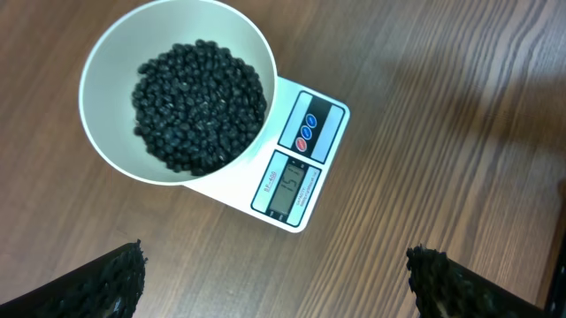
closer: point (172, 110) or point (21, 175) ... point (172, 110)
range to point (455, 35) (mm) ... 347
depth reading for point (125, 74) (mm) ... 275
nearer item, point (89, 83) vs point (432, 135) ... point (89, 83)
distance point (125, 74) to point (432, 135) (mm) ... 332
